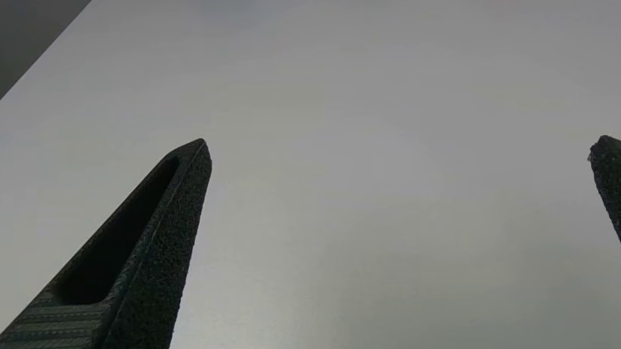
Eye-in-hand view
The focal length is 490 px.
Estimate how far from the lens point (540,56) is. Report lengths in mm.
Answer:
363mm, roughly.
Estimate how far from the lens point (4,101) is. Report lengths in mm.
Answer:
395mm, roughly.
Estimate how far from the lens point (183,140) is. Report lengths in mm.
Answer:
339mm, roughly.
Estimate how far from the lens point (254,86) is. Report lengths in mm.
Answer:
373mm, roughly.
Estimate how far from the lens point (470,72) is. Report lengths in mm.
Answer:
358mm, roughly.
